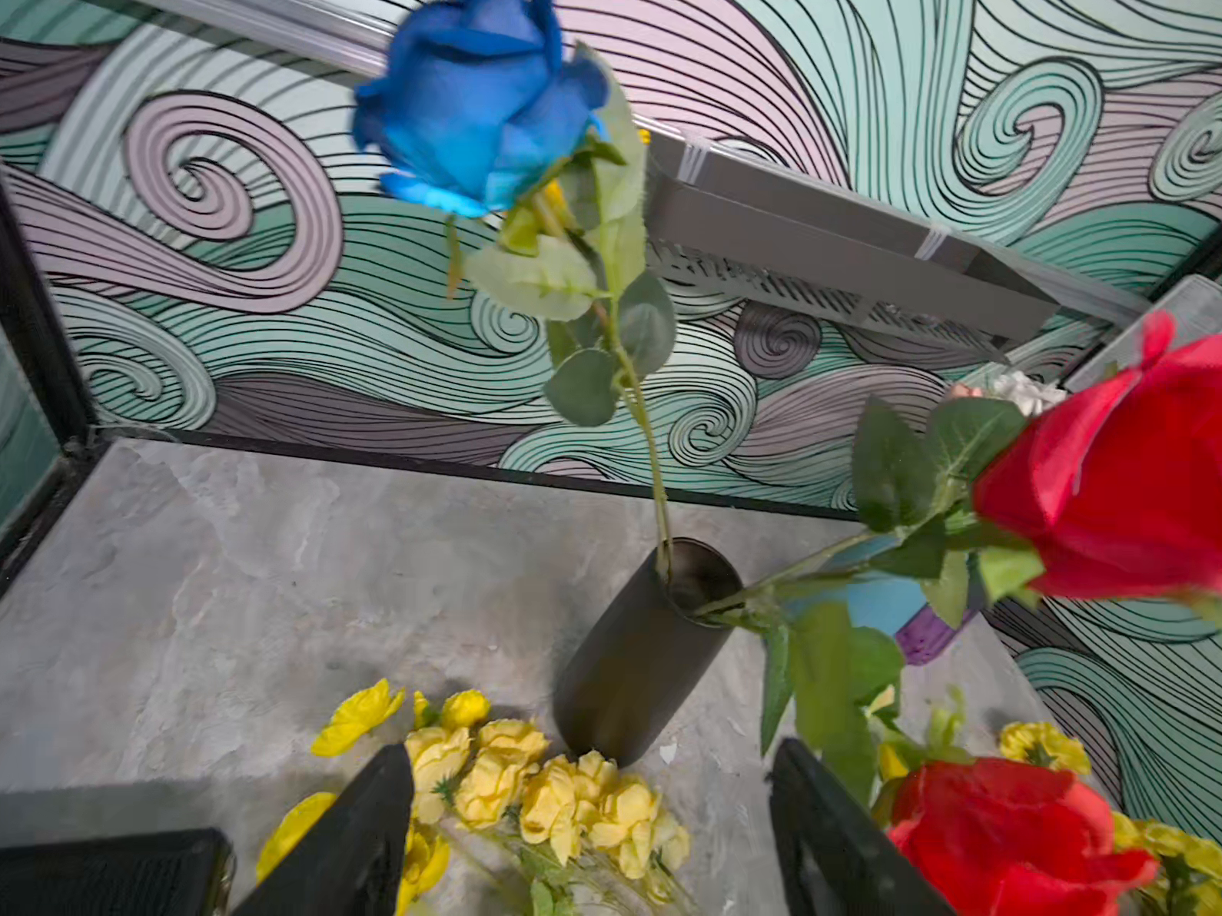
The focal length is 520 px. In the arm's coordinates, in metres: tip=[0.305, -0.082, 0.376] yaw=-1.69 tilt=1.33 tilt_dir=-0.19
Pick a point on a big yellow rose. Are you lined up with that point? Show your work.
Big yellow rose: at (433, 748)
Where the gripper would land if it went straight down: below the image
Gap right in the image ≈ -0.029 m
Gap up in the image ≈ 0.120 m
Image right, in the arm's axes = (cos(yaw), sin(yaw)) = (cos(-1.69), sin(-1.69)) = (-0.119, -0.993)
Image up, in the arm's axes = (-sin(yaw), cos(yaw)) = (0.993, -0.119)
Move = gap right × image right + gap up × image up = -0.029 × (-0.119, -0.993) + 0.120 × (0.993, -0.119) = (0.123, 0.015) m
New position = tip + move = (0.305, -0.082) + (0.123, 0.015) = (0.428, -0.067) m
Length of the move = √(0.123² + 0.015²) = 0.124 m
Lined up (within 0.02 m)? 0.124 ≥ 0.02, so no
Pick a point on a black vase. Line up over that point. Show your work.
Black vase: at (638, 664)
Where the gripper would land if it went straight down: below the image
Gap right in the image ≈ 0.102 m
Gap up in the image ≈ 0.153 m
Image right, in the arm's axes = (cos(yaw), sin(yaw)) = (cos(-1.69), sin(-1.69)) = (-0.119, -0.993)
Image up, in the arm's axes = (-sin(yaw), cos(yaw)) = (0.993, -0.119)
Move = gap right × image right + gap up × image up = 0.102 × (-0.119, -0.993) + 0.153 × (0.993, -0.119) = (0.140, -0.119) m
New position = tip + move = (0.305, -0.082) + (0.140, -0.119) = (0.445, -0.201) m
Length of the move = √(0.140² + (-0.119)²) = 0.184 m
Already lined up (within 0.02 m)? 0.184 ≥ 0.02, so no
